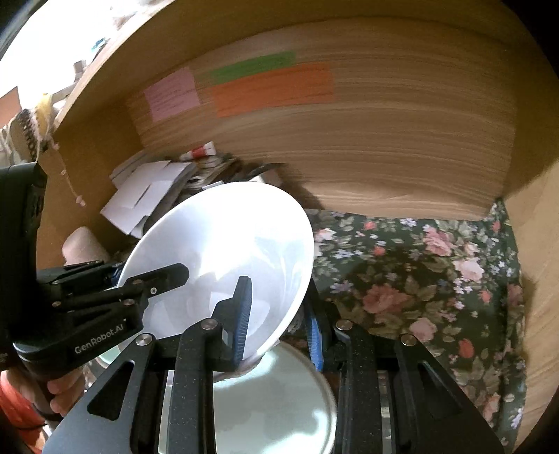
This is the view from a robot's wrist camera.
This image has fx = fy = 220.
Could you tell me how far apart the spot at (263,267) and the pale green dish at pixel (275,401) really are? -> That's roughly 146 millimetres.
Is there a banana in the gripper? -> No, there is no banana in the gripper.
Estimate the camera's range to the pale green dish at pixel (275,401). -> Somewhere near 168 millimetres.
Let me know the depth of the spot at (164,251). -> The spot at (164,251) sits about 166 millimetres away.
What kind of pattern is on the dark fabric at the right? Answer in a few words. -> A floral pattern
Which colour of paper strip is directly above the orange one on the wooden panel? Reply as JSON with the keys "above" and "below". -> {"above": "green strip", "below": "orange strip"}
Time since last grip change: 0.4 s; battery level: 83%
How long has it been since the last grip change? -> It has been 0.4 s since the last grip change.
